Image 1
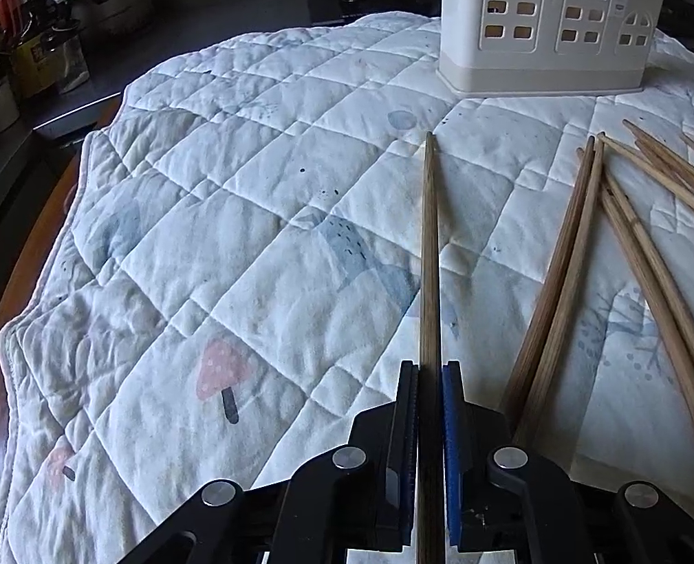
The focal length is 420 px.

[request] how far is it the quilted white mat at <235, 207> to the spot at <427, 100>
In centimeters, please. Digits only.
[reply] 15.9
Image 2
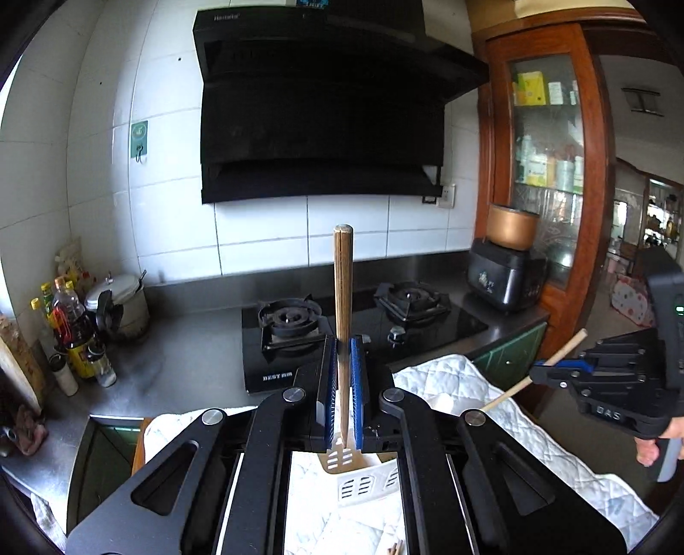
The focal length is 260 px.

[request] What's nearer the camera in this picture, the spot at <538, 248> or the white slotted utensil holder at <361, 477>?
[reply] white slotted utensil holder at <361, 477>
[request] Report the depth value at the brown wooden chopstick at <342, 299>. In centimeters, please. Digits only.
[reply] 11.0
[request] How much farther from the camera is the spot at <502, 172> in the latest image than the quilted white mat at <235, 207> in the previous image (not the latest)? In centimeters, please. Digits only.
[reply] 79.2
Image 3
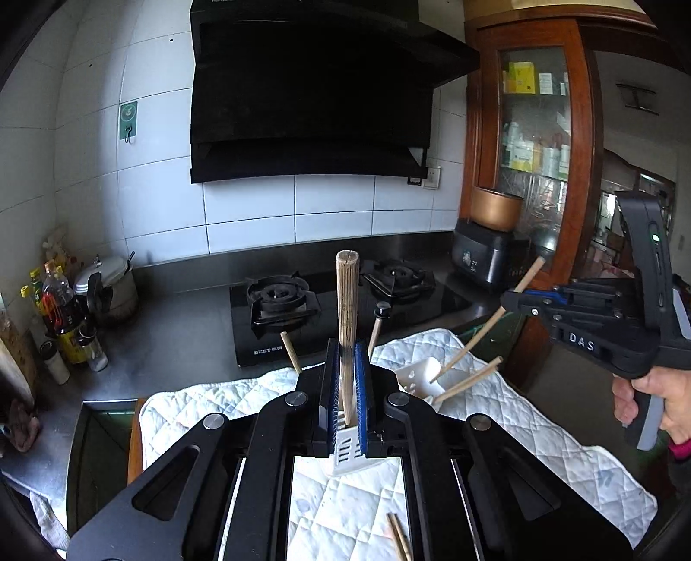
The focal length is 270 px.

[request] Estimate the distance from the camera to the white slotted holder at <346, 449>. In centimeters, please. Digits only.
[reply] 28.5
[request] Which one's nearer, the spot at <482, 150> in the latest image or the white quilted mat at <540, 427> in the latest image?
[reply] white quilted mat at <540, 427> in the latest image
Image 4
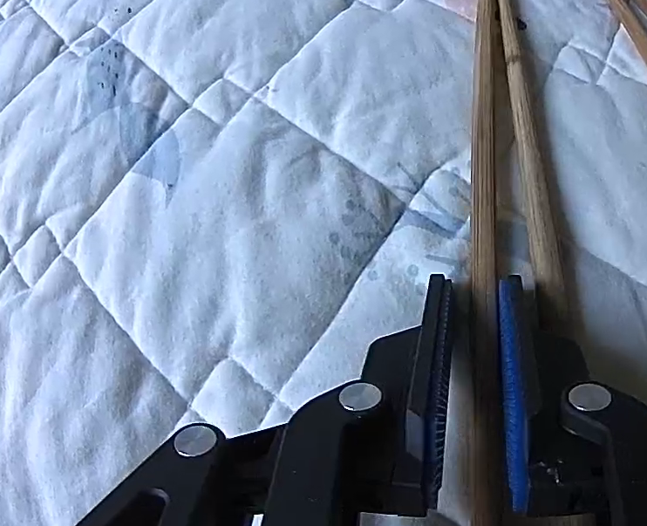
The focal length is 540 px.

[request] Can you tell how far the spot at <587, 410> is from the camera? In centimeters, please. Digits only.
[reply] 7.0
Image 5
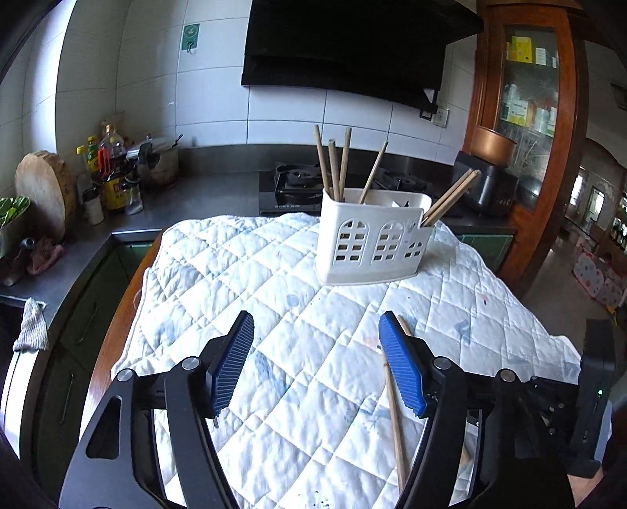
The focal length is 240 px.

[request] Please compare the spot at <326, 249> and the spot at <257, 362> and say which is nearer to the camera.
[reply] spot at <257, 362>
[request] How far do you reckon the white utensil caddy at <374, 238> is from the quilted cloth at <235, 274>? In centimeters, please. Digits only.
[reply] 23.0
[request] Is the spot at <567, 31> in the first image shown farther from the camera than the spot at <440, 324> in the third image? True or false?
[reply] false
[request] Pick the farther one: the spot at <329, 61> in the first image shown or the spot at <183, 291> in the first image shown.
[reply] spot at <329, 61> in the first image shown
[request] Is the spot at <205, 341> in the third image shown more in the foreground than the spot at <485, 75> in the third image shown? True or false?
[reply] true
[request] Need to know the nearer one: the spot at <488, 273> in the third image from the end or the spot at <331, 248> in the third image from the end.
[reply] spot at <488, 273> in the third image from the end
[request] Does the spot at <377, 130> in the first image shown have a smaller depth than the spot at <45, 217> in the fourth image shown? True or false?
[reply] false
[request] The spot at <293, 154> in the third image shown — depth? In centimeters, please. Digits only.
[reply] 79.4
